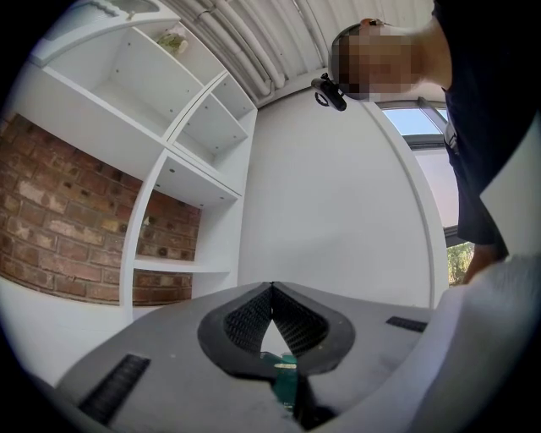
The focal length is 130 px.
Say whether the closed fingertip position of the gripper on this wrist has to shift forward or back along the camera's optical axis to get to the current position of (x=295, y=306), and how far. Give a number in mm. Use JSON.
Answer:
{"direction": "back", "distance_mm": 39}

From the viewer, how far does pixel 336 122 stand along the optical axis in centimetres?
80.9

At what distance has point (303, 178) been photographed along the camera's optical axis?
79.0cm

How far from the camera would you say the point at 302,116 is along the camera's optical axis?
101.2 centimetres

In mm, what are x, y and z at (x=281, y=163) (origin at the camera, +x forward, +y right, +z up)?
(923, 74, 397)

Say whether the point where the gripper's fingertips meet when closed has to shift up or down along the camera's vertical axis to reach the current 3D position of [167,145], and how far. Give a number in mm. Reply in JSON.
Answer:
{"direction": "up", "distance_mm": 225}

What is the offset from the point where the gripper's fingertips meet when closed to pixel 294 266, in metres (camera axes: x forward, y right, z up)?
(0.535, 0.116, -0.218)

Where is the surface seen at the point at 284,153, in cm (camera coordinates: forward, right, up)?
(94.4, 10.4, 49.4)

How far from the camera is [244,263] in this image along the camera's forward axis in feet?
2.596

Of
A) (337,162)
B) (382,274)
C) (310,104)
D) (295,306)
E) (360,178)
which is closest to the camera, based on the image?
(295,306)

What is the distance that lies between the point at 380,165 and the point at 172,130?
37.34 inches

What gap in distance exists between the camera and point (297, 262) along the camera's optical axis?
0.647 metres

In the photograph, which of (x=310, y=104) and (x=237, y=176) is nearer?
(x=237, y=176)

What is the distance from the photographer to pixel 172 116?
0.411 metres

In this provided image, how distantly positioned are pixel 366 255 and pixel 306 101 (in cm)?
155.2

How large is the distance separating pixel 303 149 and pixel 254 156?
1.554 ft

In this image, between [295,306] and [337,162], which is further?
[337,162]

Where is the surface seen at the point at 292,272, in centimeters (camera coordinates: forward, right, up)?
(63.8, 11.5, -30.2)

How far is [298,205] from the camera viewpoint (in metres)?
0.749

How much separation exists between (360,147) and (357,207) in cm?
42.3

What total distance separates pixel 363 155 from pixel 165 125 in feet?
3.544

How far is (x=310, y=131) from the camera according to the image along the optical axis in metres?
0.897

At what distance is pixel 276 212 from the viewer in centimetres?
80.3

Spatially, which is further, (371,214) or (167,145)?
(371,214)

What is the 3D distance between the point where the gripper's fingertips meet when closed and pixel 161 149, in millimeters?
367

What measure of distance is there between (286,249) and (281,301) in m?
0.627

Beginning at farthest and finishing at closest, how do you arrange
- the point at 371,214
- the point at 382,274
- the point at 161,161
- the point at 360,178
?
the point at 360,178, the point at 371,214, the point at 382,274, the point at 161,161
